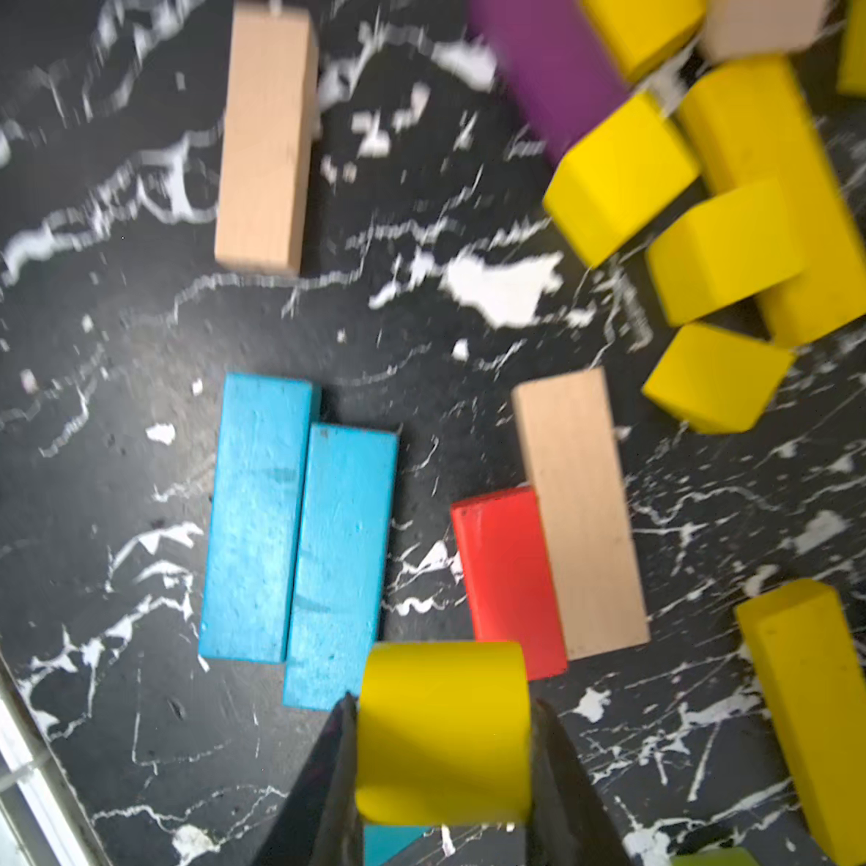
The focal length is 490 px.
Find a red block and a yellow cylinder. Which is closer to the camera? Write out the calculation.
Red block: at (498, 533), depth: about 16.4 cm
Yellow cylinder: at (445, 697), depth: about 8.5 cm
Compare the depths: 8.5 < 16.4
Closer: yellow cylinder
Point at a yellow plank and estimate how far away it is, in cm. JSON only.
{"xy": [743, 114], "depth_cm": 16.1}
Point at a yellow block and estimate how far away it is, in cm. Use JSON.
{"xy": [791, 620], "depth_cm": 16.9}
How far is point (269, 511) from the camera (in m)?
0.162
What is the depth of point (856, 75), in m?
0.172
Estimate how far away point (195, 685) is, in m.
0.178
